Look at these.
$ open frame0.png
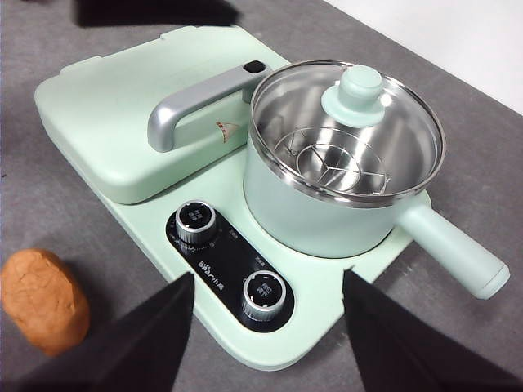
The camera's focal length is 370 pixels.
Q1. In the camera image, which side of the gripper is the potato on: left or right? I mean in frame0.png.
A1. left

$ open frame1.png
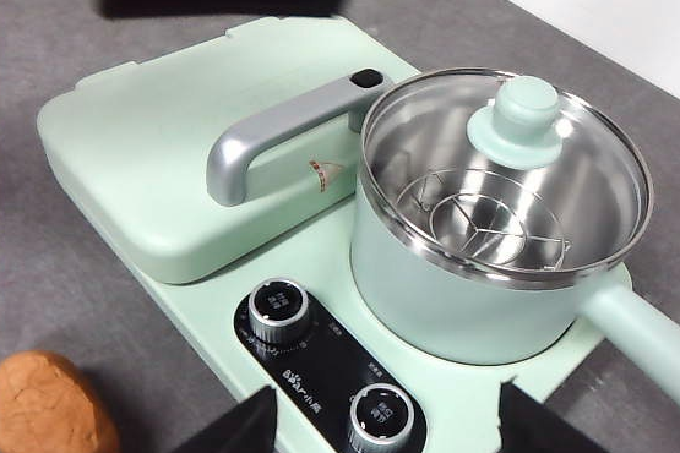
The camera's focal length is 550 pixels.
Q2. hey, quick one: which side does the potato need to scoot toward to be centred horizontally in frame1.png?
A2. right

